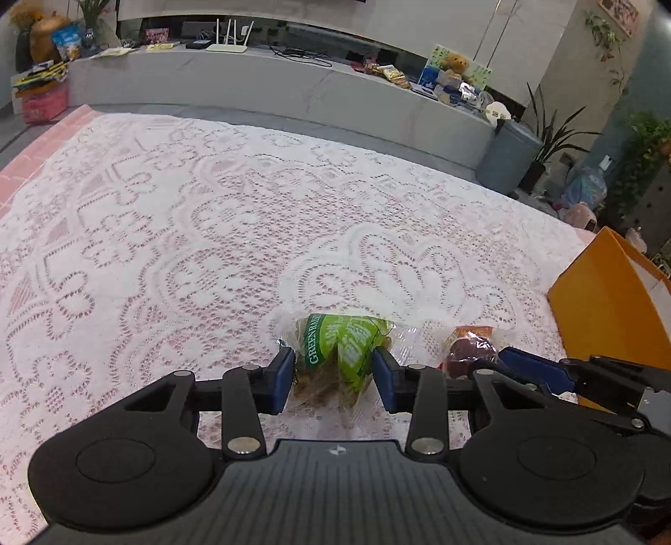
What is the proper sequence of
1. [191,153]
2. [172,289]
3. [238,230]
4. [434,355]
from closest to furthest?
[172,289] → [434,355] → [238,230] → [191,153]

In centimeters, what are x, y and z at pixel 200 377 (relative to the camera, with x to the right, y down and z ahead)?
(-8.1, 5.8, 16.8)

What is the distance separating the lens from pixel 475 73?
138.2 cm

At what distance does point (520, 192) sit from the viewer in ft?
5.489

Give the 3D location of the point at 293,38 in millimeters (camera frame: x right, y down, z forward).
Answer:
(-235, -1324, 1323)

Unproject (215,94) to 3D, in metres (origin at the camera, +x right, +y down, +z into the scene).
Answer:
(-0.607, -0.933, 1.282)

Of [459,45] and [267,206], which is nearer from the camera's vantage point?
[267,206]

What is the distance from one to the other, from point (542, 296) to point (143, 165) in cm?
48.5

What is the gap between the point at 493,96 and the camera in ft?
4.931

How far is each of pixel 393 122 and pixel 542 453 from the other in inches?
65.29

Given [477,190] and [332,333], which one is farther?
[477,190]

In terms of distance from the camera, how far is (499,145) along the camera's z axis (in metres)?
1.377

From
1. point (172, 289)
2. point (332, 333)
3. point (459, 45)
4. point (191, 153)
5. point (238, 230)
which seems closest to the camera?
point (332, 333)

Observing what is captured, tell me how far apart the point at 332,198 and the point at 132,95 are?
1.666 meters

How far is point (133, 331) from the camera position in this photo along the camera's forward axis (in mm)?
172

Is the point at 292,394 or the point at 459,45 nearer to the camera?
the point at 292,394

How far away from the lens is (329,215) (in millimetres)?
299

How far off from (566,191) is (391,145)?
1536 mm

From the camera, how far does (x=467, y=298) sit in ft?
0.902

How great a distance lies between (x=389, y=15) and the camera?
1.181 meters

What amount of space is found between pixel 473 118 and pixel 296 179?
1.509 metres

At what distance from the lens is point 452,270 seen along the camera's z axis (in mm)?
296

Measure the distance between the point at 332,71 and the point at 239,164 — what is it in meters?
1.266
